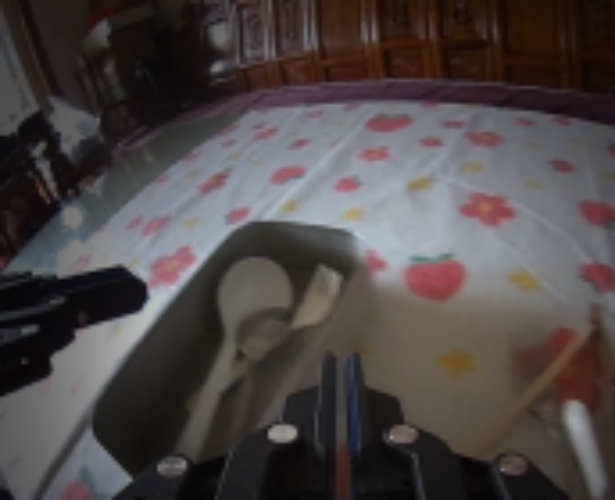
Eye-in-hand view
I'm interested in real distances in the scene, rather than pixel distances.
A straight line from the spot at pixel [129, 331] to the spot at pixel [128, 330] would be 0.001 meters long.
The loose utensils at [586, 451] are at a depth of 0.120 meters.
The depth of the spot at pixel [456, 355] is 0.206 meters.
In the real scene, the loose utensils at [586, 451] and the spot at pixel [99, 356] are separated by 0.400 meters, point to point.
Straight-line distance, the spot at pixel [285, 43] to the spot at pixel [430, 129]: 1.156 meters.
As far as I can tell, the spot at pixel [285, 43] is 1.334 meters from the camera.
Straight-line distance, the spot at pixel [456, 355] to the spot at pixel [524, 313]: 0.063 meters.
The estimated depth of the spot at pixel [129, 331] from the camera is 0.312 meters.
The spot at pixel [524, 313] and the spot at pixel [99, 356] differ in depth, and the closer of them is the spot at pixel [524, 313].
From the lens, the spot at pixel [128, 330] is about 0.312 meters away.
